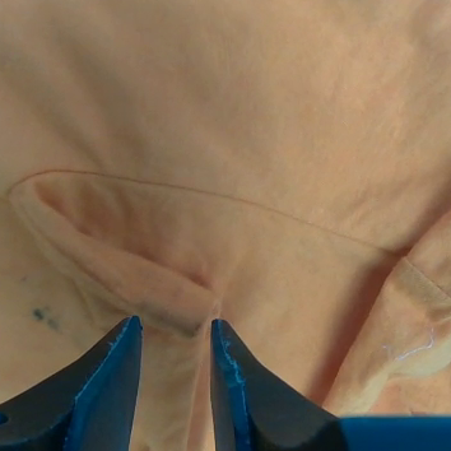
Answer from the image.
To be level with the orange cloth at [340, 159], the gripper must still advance 5 cm.
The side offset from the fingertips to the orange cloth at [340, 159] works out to 5 cm to the right.
